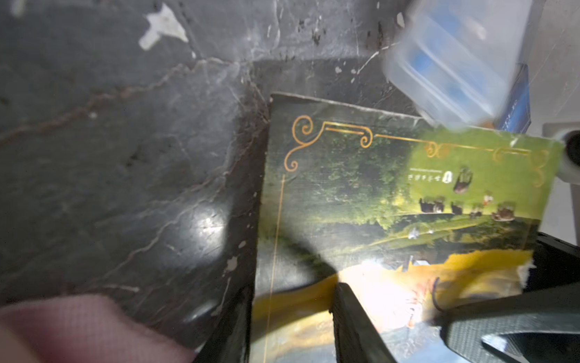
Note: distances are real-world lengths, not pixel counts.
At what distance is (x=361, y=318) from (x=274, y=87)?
0.08 m

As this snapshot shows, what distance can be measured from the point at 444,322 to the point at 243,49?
14.3 centimetres

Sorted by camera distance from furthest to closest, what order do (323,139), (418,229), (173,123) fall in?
1. (418,229)
2. (323,139)
3. (173,123)

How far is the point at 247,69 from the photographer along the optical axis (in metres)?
0.07

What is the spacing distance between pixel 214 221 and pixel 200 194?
1.1 centimetres

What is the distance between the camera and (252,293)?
0.10 m

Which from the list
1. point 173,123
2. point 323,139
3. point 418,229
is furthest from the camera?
point 418,229

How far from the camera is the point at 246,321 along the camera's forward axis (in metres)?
0.09

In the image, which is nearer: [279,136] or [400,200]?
[279,136]

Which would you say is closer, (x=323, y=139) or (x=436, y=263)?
(x=323, y=139)

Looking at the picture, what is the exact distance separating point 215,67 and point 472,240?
0.14 m

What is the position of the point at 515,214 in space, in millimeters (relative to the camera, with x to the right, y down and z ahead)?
(118, 16, 120)

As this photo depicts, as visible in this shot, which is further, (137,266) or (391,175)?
(391,175)

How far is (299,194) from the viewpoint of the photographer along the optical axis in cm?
8.3

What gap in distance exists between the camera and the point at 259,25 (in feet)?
0.23

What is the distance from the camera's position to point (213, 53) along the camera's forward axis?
6.3 cm

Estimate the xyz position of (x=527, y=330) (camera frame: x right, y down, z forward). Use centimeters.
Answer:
(10.7, 6.3, 10.6)

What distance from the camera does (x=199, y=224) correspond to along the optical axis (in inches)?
2.99

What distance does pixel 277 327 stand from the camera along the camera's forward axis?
9.2cm

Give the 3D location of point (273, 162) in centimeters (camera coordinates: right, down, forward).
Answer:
(-0.5, -0.6, 7.9)

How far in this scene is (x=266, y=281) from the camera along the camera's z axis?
86mm

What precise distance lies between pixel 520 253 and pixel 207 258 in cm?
16.6
